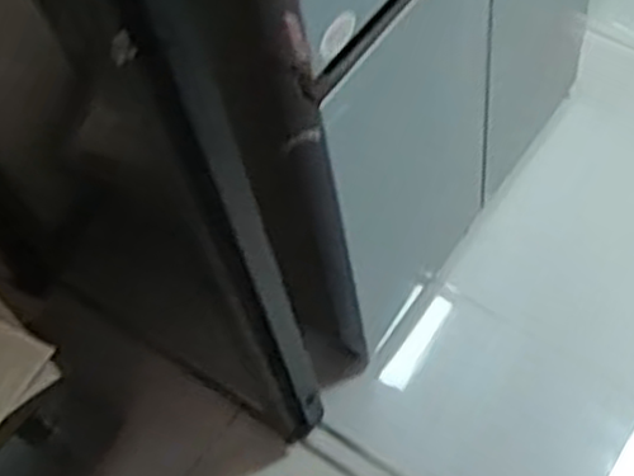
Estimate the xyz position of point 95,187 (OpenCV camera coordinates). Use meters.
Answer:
(-0.403, -0.094, 1.743)

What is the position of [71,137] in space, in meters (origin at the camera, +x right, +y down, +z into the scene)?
(-0.415, -0.173, 1.625)

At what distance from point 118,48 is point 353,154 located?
901 millimetres

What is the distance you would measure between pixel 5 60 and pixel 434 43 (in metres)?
0.70

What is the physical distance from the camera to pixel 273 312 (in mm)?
1251

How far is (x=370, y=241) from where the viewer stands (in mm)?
1793

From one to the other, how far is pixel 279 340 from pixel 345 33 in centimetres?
49.0

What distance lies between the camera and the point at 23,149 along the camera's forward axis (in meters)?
1.63

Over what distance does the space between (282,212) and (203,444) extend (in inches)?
28.36

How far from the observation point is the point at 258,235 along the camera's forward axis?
1113 mm

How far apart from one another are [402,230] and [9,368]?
77.4 cm

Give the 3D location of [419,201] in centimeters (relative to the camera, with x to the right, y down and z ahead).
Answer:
(21.0, -7.4, 176.4)

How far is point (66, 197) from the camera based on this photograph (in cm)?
173.2

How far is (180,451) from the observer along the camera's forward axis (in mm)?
1741

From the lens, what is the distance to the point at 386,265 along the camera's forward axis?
1827mm

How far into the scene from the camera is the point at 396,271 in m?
1.83

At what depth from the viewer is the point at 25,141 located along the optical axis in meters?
1.61

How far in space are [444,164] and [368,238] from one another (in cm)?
21.6
